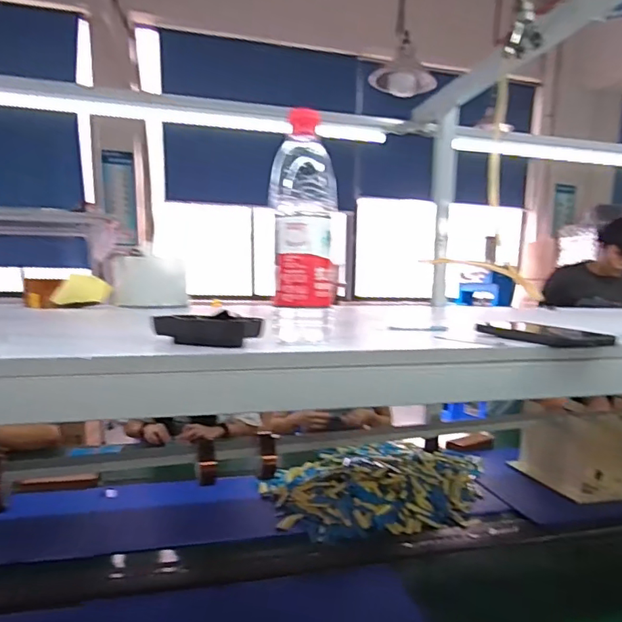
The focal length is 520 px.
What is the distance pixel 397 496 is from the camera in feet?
3.842

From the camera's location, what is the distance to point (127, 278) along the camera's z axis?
1.167 meters

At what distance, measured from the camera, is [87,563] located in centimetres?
91.1

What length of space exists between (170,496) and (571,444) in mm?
1041

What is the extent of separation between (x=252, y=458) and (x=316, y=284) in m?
0.606

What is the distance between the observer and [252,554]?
965mm

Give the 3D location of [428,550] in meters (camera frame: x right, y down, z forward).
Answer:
(0.243, 0.495, 0.985)

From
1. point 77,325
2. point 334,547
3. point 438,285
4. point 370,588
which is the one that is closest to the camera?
point 370,588

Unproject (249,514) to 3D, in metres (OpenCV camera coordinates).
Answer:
(-0.146, 0.499, 1.196)

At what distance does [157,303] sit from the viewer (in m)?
1.225

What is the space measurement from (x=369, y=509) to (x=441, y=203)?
0.869 metres

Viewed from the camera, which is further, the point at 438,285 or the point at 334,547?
the point at 438,285

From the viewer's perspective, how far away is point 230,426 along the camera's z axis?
1.792m

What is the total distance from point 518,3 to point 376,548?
39.60 inches

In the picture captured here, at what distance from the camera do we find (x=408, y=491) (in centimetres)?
119.6

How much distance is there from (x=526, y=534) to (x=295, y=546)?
52.3 cm

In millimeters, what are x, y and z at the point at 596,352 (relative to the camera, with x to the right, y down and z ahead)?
(310, 48, 545)

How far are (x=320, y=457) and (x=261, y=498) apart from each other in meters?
0.330

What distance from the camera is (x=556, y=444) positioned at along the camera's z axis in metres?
1.319

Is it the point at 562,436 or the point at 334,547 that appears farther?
the point at 562,436

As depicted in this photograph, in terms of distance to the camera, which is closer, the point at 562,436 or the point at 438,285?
the point at 562,436

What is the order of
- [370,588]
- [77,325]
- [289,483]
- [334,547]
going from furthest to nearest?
[289,483]
[77,325]
[334,547]
[370,588]

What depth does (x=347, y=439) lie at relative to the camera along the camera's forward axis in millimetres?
1603
